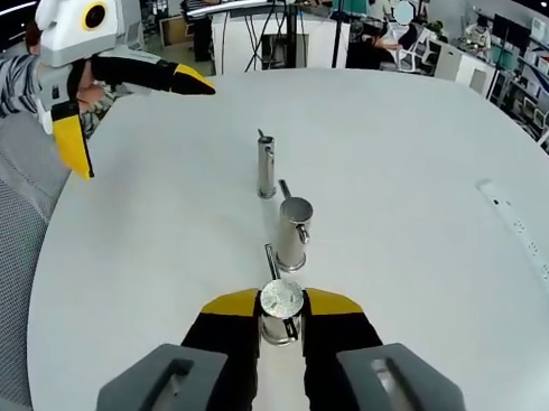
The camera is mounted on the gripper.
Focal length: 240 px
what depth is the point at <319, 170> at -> 25.7 cm
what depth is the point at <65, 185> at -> 23.8 cm
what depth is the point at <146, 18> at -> 307.9 cm
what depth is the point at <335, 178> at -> 24.9 cm
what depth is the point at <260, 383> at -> 12.4 cm
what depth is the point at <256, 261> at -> 18.6 cm
